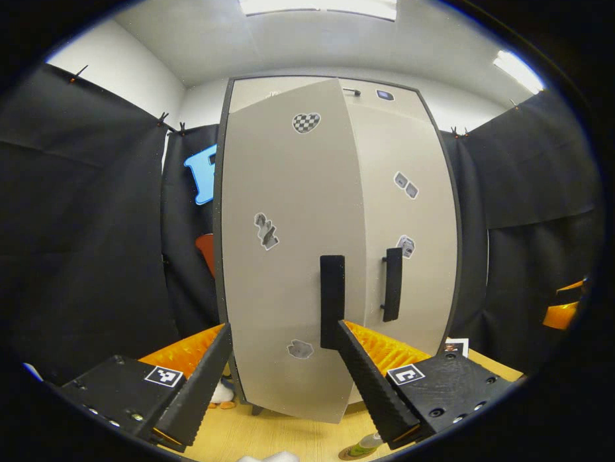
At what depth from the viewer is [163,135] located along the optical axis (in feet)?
2.801

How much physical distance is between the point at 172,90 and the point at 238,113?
1.676 metres

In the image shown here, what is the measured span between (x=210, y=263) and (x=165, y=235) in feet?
0.961

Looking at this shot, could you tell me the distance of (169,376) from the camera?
54 millimetres

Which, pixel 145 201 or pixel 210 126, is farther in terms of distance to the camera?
pixel 210 126

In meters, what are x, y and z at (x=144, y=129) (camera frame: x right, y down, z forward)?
(-0.783, -0.582, 0.697)

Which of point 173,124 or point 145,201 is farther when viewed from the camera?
point 173,124

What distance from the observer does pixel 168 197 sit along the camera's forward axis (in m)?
0.926

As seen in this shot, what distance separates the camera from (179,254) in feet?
3.085

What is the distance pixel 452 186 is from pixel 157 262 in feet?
3.899

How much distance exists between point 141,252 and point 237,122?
0.802m

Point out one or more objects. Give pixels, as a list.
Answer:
- cabinet [334, 249]
- wooden counter [284, 431]
- checkered heart [306, 121]
- round coaster [349, 455]

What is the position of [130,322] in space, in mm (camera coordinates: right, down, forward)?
(-745, 456, 589)

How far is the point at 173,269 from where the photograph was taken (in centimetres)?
92.7

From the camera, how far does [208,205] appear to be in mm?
994

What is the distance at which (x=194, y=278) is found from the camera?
96.2cm

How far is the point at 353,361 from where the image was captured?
0.347 ft

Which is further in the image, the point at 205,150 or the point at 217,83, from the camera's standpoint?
the point at 217,83
